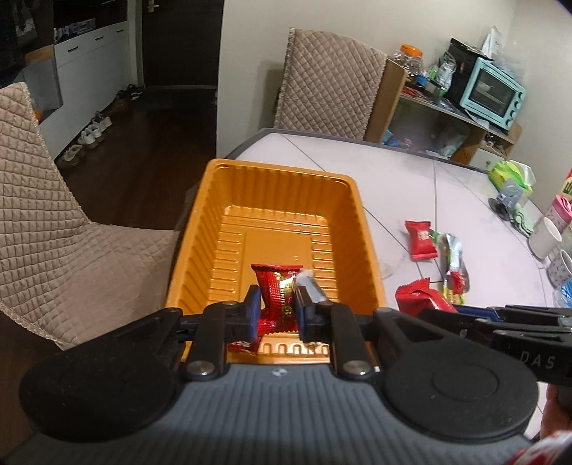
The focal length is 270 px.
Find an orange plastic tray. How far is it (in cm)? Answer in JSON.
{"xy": [253, 212], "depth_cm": 40.4}
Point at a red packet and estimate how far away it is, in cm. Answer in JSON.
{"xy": [422, 249], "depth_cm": 38.5}
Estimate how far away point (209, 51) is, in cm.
224.4
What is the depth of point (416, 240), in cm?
39.3
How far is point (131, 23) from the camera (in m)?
1.833
